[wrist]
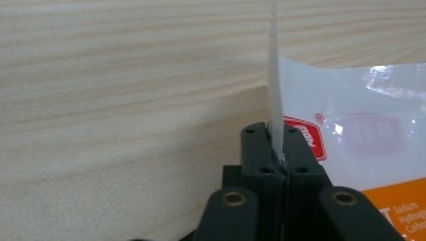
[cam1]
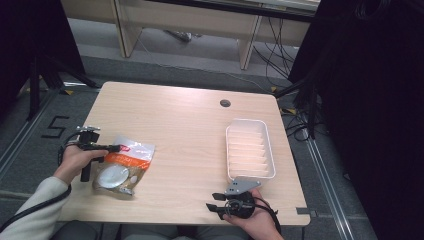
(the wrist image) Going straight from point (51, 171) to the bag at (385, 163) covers 13.5 centimetres.
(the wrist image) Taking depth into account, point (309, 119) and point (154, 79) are 6.8 centimetres apart.
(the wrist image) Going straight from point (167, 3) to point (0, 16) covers 6.4 centimetres.
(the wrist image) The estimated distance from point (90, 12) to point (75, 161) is 6.4 centimetres.
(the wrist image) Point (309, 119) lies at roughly 13.6 centimetres from the camera.
